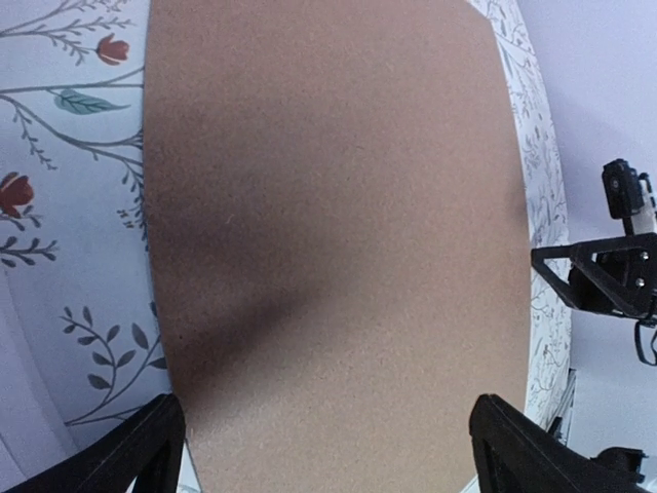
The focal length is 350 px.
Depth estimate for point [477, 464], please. 0.084 metres
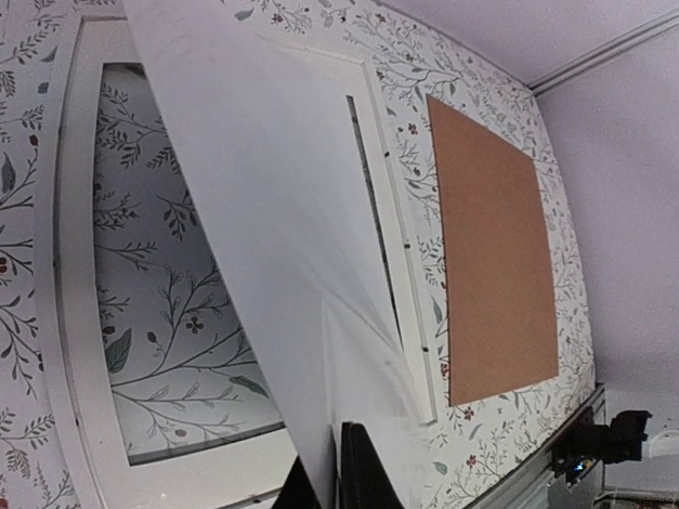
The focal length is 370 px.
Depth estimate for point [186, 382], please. 0.236 metres
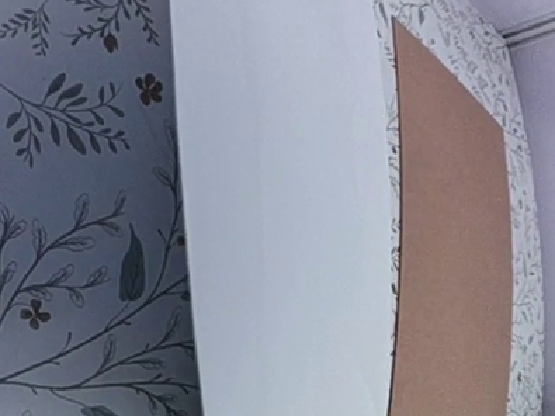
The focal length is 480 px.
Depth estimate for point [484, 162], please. 0.556 metres
